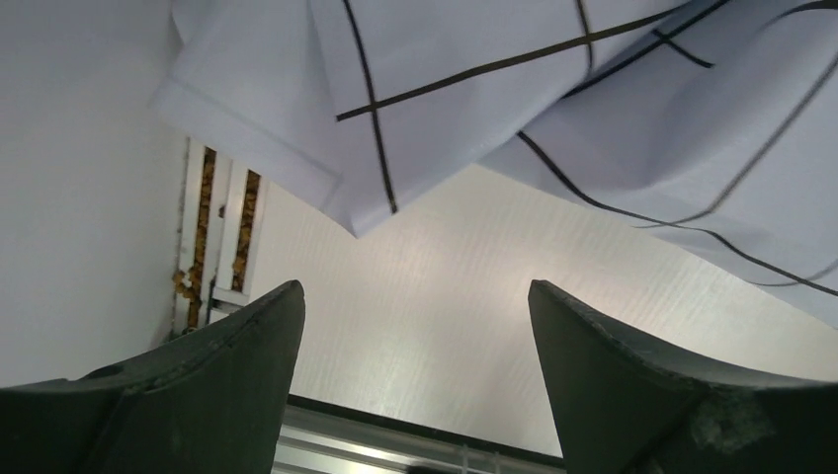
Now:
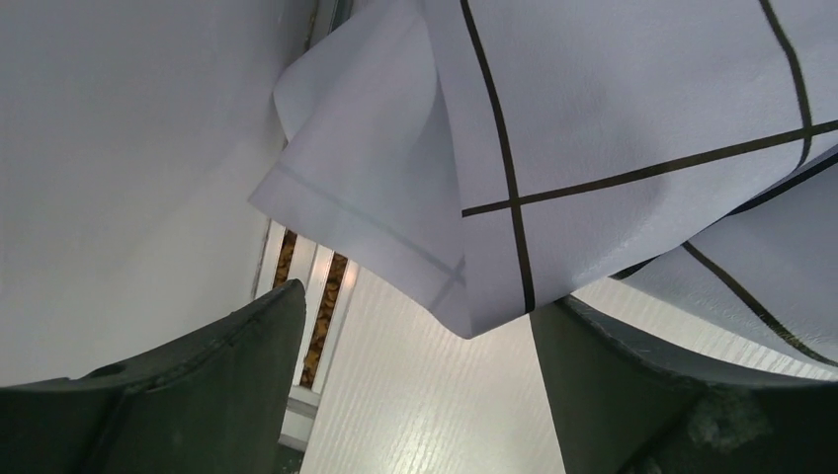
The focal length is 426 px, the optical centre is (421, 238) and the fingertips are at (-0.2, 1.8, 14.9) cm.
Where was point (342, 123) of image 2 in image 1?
[227, 35]
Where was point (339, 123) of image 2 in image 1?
[224, 35]
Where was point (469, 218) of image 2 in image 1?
[342, 123]
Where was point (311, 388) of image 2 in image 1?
[242, 291]
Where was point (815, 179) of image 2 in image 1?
[619, 74]
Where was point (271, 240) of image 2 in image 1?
[192, 159]
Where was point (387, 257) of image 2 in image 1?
[283, 165]
